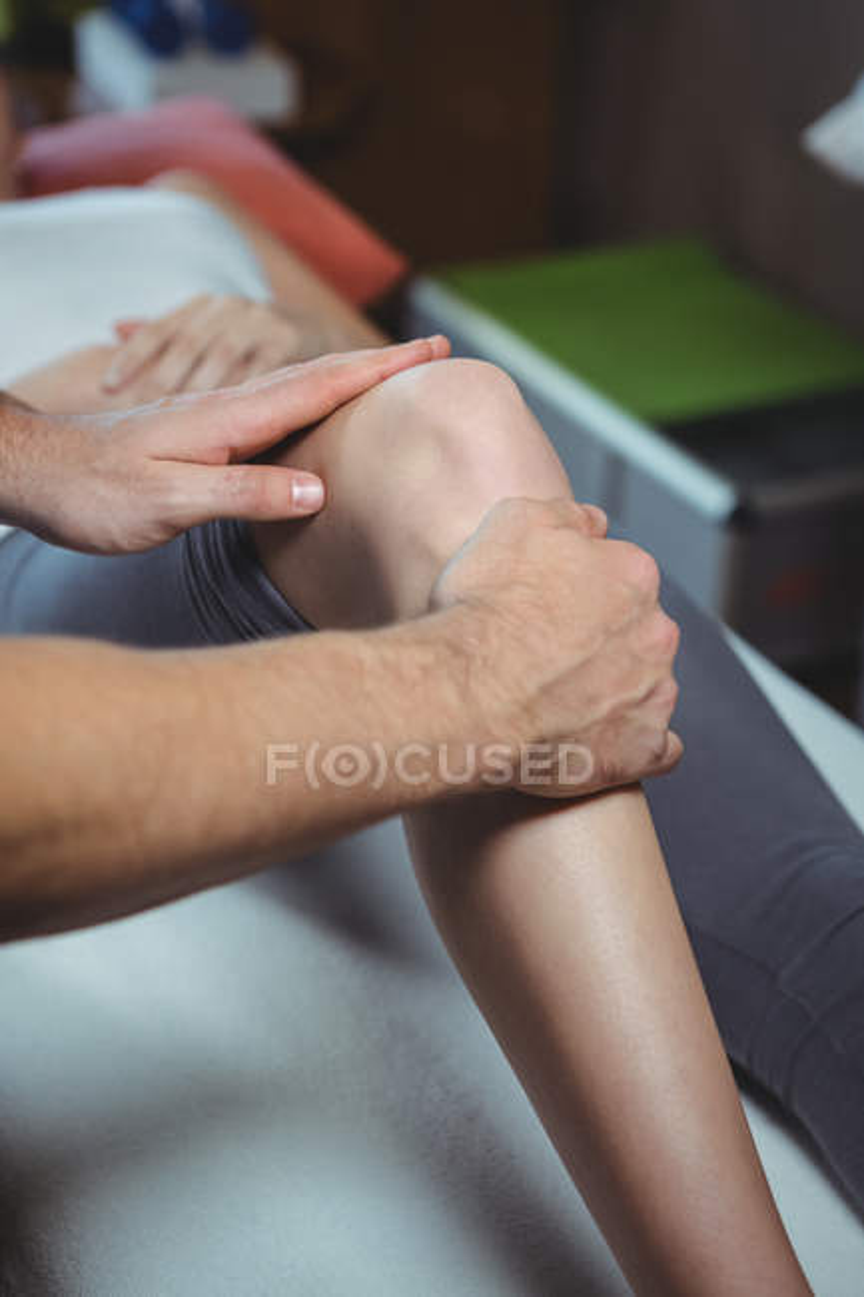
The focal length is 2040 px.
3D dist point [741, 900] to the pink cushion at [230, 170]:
1.07 metres.
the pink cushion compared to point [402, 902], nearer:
Point [402, 902].
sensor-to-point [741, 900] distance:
0.99 metres.
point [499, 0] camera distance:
2.49 metres.
